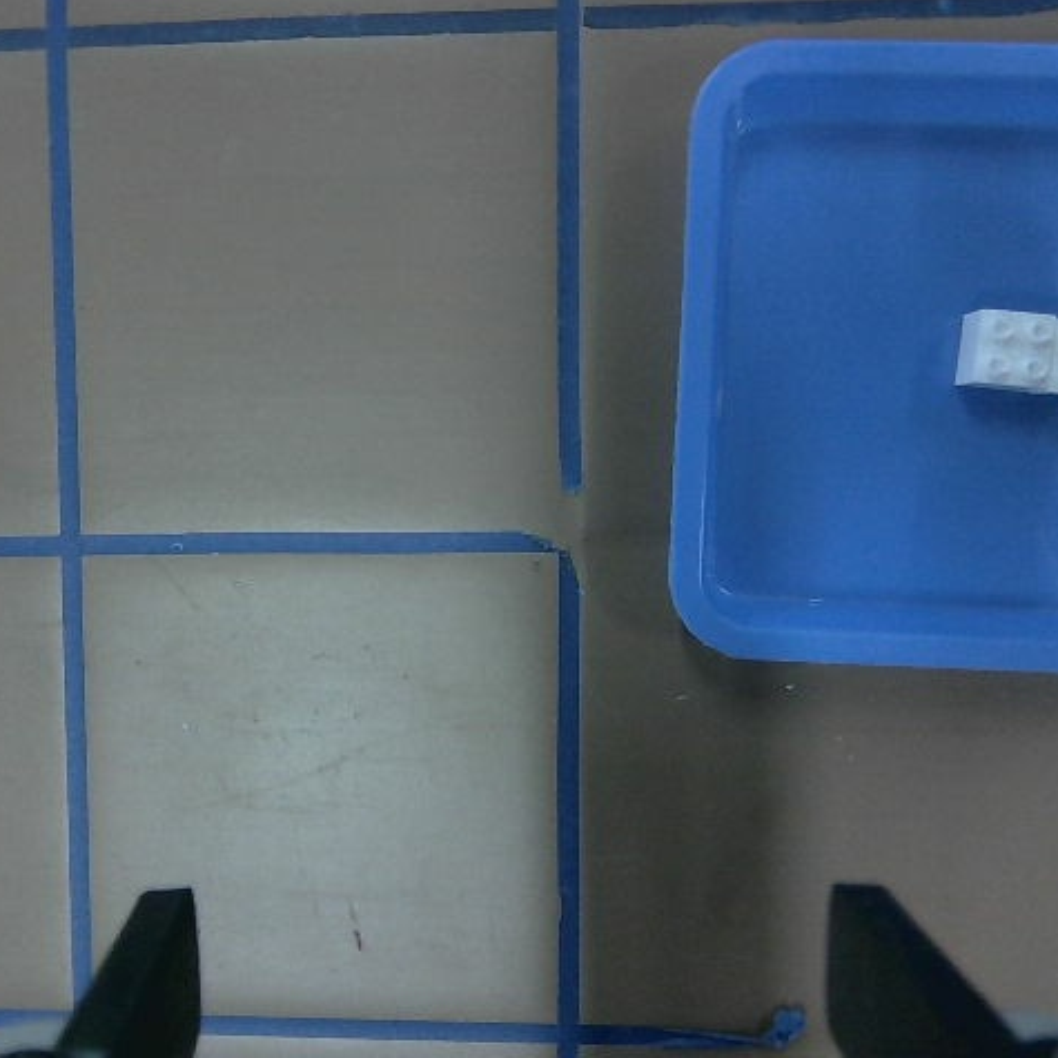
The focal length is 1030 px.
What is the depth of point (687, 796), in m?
0.491
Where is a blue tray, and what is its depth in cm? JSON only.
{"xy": [874, 513], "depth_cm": 47.7}
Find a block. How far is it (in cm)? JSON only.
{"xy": [1014, 350], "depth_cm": 44.9}
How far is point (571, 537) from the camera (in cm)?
48.8
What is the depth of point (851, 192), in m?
0.469
